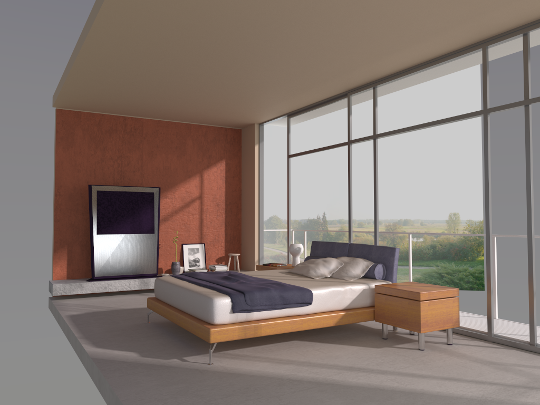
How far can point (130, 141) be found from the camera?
27.8 ft

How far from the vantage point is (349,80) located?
20.8ft

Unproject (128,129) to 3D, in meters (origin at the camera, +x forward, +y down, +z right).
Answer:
(8.46, -1.31, -2.56)

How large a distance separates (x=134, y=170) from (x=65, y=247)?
5.81ft

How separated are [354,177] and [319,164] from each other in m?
2.01

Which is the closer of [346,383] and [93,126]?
[346,383]

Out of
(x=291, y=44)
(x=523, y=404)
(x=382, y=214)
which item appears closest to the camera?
(x=523, y=404)

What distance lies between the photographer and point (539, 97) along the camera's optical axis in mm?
4434

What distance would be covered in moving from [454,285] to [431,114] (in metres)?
9.10

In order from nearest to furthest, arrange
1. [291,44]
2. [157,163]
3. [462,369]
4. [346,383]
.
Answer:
[346,383] < [462,369] < [291,44] < [157,163]

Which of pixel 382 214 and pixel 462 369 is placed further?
pixel 382 214

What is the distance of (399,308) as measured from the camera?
4.67 m

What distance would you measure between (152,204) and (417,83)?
478cm

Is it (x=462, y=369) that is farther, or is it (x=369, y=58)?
(x=369, y=58)

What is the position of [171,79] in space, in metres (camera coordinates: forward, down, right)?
(6.33, -1.66, -1.34)

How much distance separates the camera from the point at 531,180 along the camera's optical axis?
453 cm

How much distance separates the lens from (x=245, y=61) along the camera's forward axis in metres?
5.60

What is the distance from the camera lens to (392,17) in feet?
14.4

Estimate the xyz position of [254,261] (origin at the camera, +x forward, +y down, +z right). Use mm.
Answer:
(9017, 1144, -290)

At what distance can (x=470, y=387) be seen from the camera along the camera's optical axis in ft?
11.5

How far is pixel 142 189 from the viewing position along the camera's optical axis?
321 inches

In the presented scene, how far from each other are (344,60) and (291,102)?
2.00 meters

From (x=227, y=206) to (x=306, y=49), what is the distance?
4712mm
